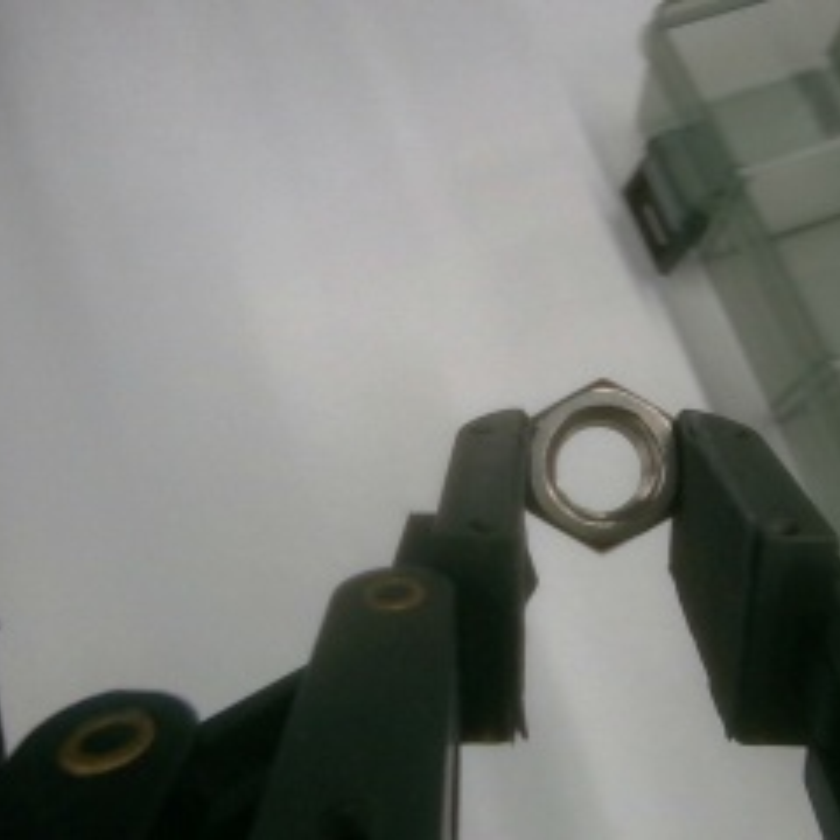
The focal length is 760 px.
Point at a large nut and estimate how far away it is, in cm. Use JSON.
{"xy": [600, 407], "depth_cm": 9.7}
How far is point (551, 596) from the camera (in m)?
0.19
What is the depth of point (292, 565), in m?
0.19
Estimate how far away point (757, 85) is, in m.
0.22
